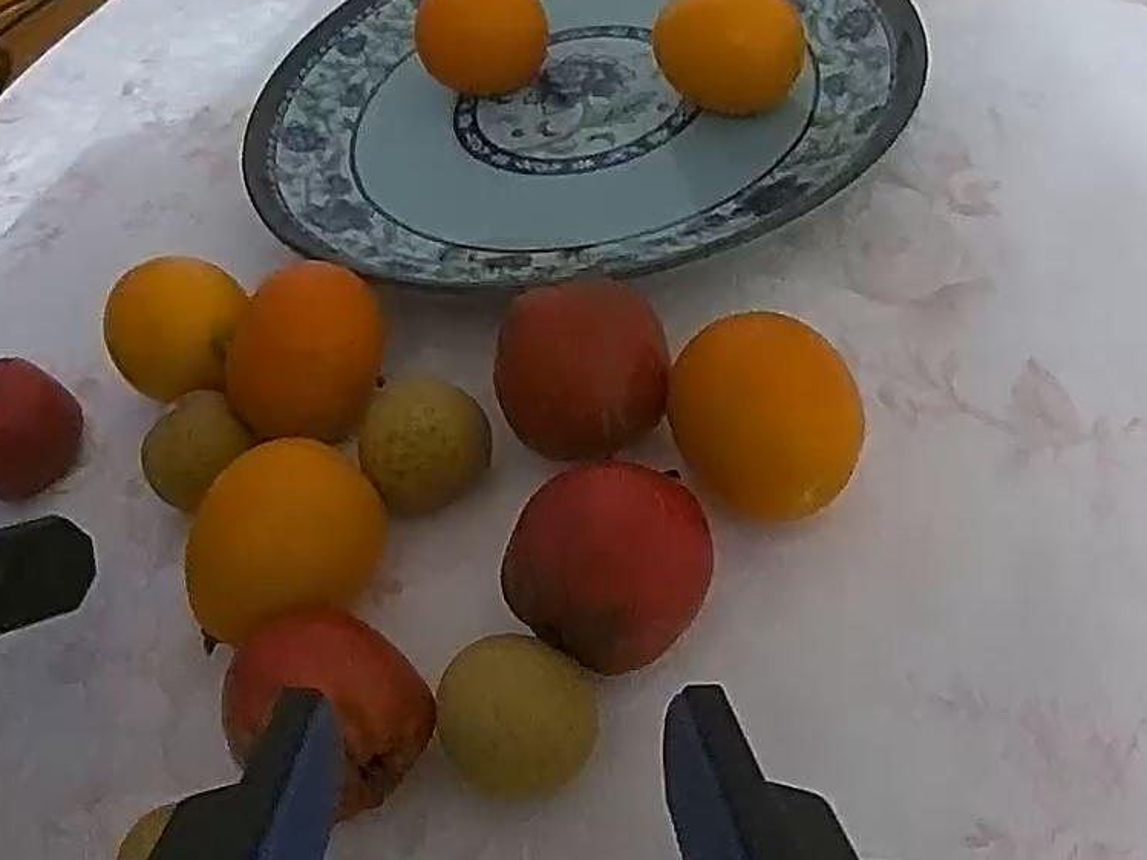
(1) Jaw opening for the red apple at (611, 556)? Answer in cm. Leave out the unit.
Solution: 3.0
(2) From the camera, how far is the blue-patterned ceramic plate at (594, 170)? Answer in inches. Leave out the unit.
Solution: 8.4
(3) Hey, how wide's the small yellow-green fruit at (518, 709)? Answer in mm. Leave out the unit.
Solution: 24
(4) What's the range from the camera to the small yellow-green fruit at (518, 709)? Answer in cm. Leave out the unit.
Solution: 13.2
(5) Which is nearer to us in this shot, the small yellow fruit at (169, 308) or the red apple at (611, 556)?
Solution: red apple
